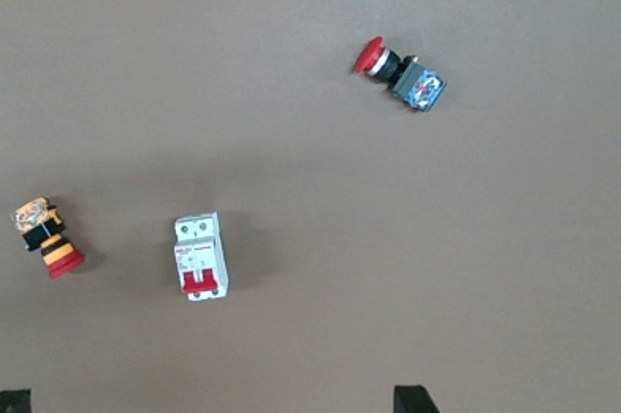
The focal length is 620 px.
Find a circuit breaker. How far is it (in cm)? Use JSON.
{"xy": [200, 255], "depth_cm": 55.0}
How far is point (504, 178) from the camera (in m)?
0.594
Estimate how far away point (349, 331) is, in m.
0.624
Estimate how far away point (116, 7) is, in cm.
58.5
